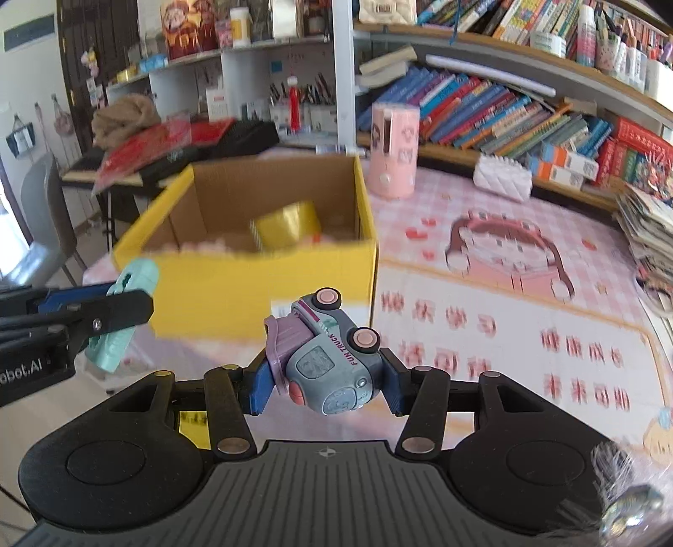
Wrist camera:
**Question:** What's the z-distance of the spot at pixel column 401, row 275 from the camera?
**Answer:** 38.8 cm

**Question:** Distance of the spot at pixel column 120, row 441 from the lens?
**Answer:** 5.0 cm

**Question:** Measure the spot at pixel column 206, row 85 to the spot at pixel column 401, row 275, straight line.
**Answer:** 122.5 cm

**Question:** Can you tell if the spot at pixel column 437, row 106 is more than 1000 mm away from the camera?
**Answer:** No

